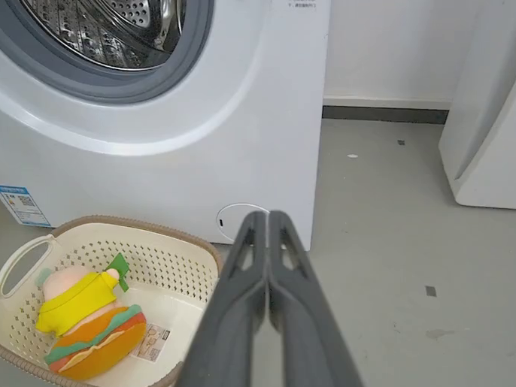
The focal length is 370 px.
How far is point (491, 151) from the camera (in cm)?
66.3
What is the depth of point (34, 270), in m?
0.552
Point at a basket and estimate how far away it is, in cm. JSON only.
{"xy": [173, 259], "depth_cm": 60.5}
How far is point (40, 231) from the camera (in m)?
0.800
